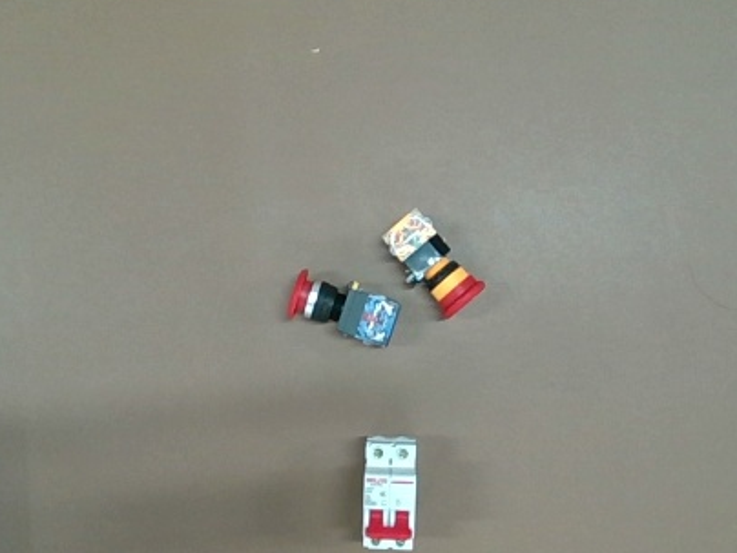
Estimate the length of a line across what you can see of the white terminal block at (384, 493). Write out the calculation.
Actual span ~ 3.5 cm
Edge pixels: (363, 493), (415, 493)
Span in the image = 415 - 363 = 52 px
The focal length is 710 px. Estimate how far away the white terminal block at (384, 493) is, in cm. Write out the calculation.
Distance = focal length * actual span / span in the image = 710 * 3.5 / 52 = 47.8 cm
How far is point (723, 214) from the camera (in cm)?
51.7
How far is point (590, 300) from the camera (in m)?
0.53
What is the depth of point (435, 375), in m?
0.54
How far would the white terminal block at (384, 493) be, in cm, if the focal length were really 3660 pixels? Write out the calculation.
Distance = focal length * actual span / span in the image = 3660 * 3.5 / 52 = 246.3 cm
